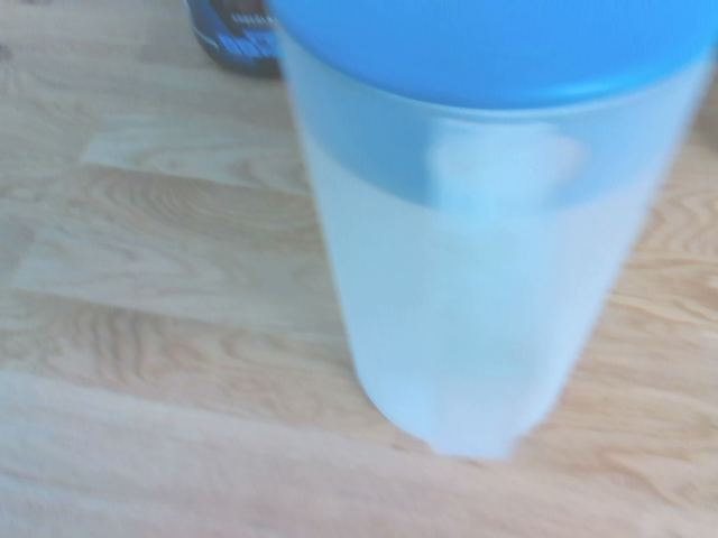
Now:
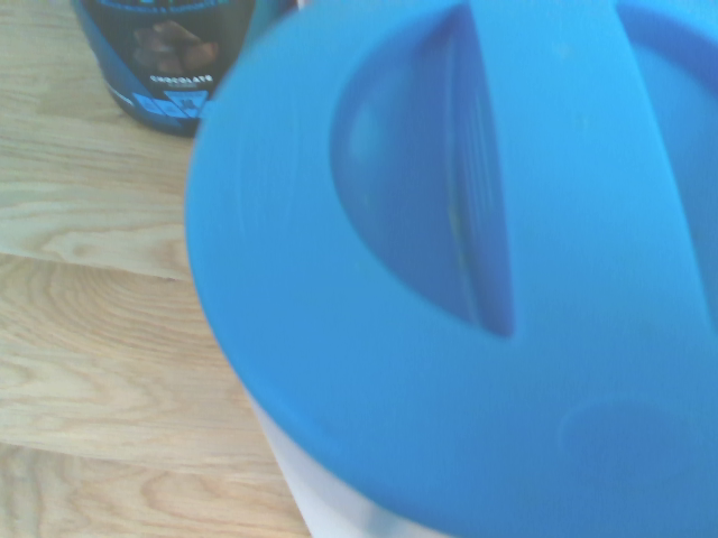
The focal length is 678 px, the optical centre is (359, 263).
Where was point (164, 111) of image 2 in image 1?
[243, 50]
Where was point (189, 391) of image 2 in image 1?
[260, 271]
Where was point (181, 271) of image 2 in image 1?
[255, 183]
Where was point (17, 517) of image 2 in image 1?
[121, 359]
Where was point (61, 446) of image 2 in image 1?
[157, 309]
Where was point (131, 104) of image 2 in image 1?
[216, 46]
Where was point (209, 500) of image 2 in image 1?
[275, 351]
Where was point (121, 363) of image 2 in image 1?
[206, 249]
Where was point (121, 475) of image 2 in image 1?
[205, 331]
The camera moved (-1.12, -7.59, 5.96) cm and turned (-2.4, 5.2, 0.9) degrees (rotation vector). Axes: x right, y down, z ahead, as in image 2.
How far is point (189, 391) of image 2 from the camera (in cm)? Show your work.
In image 1: (260, 271)
Lens distortion: small
With the camera's turn undone = (260, 271) rotated by (2.4, -5.2, -0.9) degrees = (196, 245)
Disparity in y = 245 - 391 = -146 px
Pixels from centre = 245 - 263 = -18 px
Depth = (focal length * move down - pixels from centre * move ahead) / disparity = (678 * (-7.59) - (-18) * 5.96) / (-146) = (-5146.02 - (-107.28)) / (-146) = -5038.74 / (-146) = 34.5 cm
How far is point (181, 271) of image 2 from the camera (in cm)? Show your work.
In image 1: (255, 183)
Lens distortion: small
With the camera's turn undone = (255, 183) rotated by (2.4, -5.2, -0.9) degrees = (189, 154)
Disparity in y = 154 - 271 = -117 px
Pixels from centre = 154 - 263 = -109 px
Depth = (focal length * move down - pixels from centre * move ahead) / disparity = (678 * (-7.59) - (-109) * 5.96) / (-117) = (-5146.02 - (-649.64)) / (-117) = -4496.38 / (-117) = 38.4 cm
